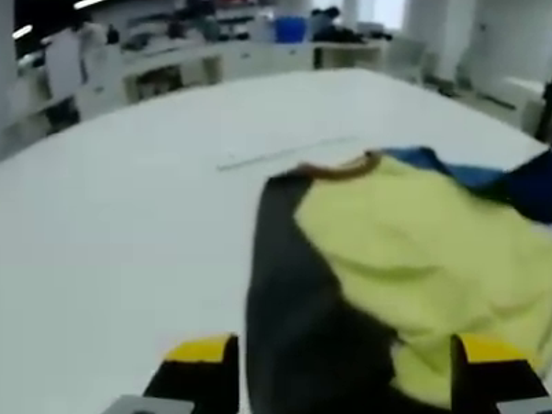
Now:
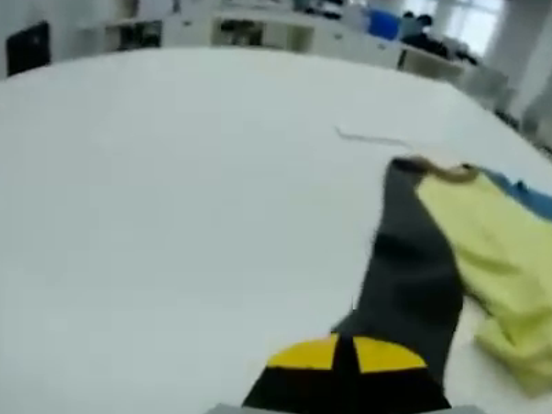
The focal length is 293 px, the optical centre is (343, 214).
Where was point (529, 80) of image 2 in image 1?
[450, 38]
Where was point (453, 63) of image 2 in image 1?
[370, 46]
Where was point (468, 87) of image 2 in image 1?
[390, 63]
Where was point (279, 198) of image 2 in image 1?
[147, 268]
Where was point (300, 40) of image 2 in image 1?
[212, 71]
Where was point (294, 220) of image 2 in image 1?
[160, 289]
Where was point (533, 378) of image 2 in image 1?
hidden
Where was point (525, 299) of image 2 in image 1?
[449, 306]
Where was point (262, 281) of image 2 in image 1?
[134, 364]
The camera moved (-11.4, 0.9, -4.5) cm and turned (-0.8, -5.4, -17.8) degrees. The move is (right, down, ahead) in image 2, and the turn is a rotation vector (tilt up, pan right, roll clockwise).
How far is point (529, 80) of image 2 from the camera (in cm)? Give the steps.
In image 1: (450, 38)
Lens distortion: too large to triangulate
Estimated depth ≈ 324.8 cm
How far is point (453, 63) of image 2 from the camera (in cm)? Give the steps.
In image 1: (370, 46)
Lens distortion: too large to triangulate
Estimated depth ≈ 241.3 cm
